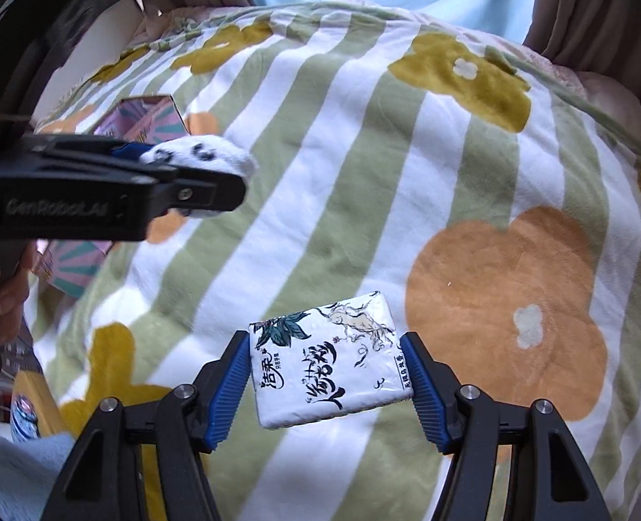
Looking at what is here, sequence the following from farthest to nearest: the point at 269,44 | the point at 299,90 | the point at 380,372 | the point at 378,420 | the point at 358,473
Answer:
1. the point at 269,44
2. the point at 299,90
3. the point at 378,420
4. the point at 358,473
5. the point at 380,372

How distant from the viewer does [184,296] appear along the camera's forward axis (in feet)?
0.90

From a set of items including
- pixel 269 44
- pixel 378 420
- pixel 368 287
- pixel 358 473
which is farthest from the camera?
pixel 269 44

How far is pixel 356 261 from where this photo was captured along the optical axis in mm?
273

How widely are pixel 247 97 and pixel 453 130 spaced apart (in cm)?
32.7

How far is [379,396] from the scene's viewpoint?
0.09 m

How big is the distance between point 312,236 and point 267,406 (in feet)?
0.70

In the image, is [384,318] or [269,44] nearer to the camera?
[384,318]

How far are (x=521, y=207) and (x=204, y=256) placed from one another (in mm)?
359

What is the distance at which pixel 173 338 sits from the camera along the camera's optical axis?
0.25 meters

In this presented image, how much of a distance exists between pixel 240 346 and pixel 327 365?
0.117ft

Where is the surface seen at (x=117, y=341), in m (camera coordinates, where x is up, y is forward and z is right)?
(-0.088, 0.233, -0.225)

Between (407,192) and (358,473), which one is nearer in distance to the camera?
(358,473)

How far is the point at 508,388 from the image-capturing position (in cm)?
18.4

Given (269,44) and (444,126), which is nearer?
(444,126)

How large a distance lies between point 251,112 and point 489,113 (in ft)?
1.17

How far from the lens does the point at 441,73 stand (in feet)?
1.07

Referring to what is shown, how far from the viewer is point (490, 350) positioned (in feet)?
0.66

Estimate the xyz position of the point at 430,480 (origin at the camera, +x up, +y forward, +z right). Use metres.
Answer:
(-0.185, 0.161, 0.092)

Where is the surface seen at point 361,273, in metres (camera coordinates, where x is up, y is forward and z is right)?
(-0.013, 0.268, 0.040)

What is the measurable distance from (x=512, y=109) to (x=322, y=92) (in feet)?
0.93

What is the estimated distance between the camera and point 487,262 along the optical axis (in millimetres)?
241

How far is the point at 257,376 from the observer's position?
0.324 feet
